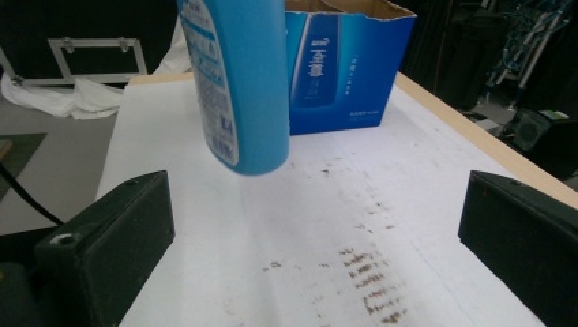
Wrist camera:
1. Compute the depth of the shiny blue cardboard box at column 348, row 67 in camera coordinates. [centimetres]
37.5 cm
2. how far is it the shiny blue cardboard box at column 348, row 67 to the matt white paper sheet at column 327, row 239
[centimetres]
21.9 cm
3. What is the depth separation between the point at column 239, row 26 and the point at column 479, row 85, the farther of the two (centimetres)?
176.1 cm
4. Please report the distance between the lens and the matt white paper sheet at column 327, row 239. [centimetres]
28.5 cm
